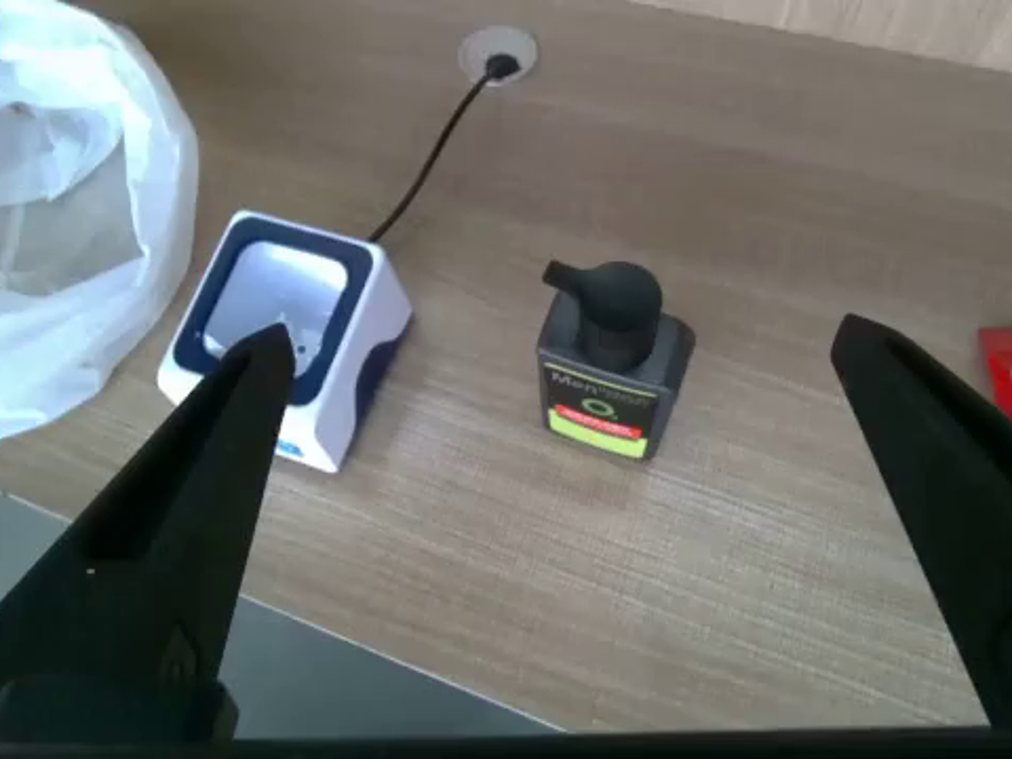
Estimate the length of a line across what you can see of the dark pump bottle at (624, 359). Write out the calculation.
Physical span ≈ 6.4 cm
Edge pixels: (537, 351), (686, 365)
Apparent span = √((686 − 537)² + (365 − 351)²) = 150 px
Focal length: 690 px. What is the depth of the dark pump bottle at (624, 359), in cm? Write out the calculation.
Depth = focal length × physical span / apparent span = 690 × 6.4 / 150 = 29.4 cm
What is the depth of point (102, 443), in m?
0.40
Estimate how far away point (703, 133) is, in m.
0.46
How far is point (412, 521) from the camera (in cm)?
36.8
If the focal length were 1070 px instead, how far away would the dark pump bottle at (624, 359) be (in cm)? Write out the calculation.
Depth = focal length × physical span / apparent span = 1070 × 6.4 / 150 = 45.7 cm
